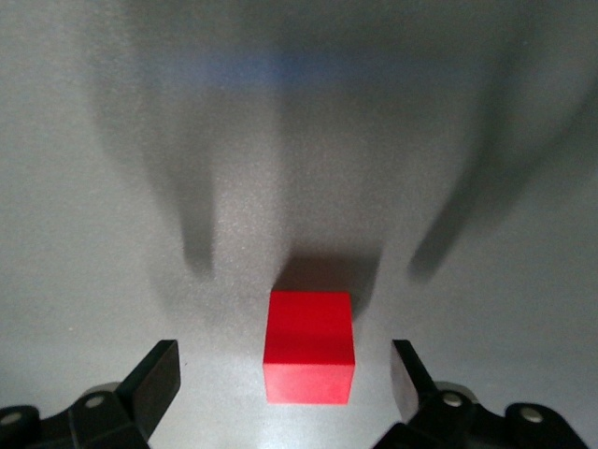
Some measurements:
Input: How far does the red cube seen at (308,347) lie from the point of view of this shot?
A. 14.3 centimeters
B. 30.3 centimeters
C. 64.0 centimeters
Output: A
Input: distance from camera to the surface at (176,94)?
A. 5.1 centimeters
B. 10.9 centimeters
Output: B
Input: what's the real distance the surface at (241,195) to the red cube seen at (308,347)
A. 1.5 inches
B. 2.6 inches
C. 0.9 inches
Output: B
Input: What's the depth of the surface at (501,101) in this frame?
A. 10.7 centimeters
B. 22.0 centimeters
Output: A
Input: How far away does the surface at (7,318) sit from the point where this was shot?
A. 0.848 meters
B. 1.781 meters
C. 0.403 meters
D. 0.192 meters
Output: D
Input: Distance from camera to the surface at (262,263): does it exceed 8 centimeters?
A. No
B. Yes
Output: B
